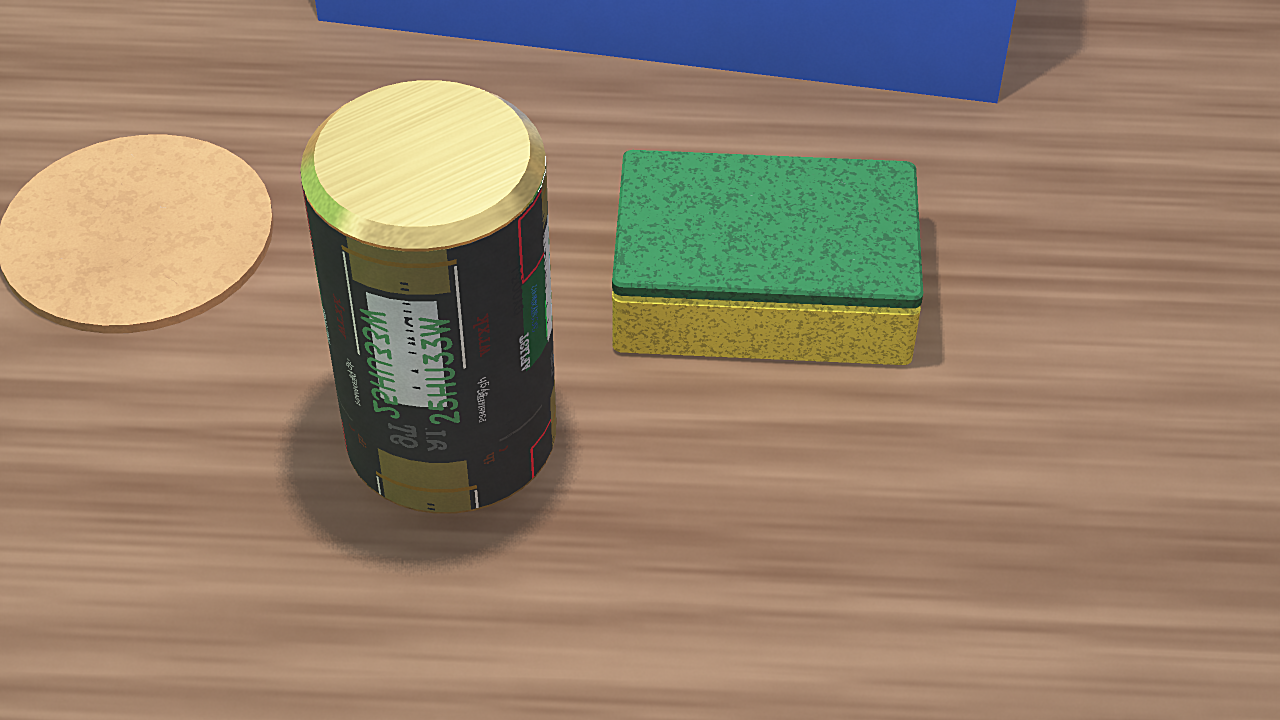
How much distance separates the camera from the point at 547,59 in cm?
74.1

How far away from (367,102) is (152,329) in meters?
0.151

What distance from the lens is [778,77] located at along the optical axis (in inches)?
28.92

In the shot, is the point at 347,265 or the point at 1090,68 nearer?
the point at 347,265

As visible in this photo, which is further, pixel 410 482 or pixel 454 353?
pixel 410 482

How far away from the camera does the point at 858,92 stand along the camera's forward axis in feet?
2.393

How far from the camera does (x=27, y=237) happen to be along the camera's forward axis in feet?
2.200

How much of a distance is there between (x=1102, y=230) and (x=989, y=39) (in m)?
0.082

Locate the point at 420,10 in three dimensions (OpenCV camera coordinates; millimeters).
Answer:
(-83, -132, 742)

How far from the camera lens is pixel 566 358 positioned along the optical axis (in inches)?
25.24

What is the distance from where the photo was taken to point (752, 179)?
0.649 meters

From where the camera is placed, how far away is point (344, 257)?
0.520 m

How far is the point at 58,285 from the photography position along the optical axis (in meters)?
0.656

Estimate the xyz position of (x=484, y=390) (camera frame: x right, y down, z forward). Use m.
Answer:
(-0.044, 0.009, 0.556)

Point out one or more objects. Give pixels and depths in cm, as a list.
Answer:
- can (436, 291): 52.1 cm

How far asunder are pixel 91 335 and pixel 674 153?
0.662ft

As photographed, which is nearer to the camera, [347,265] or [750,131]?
[347,265]

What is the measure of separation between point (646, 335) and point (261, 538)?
13.8 cm
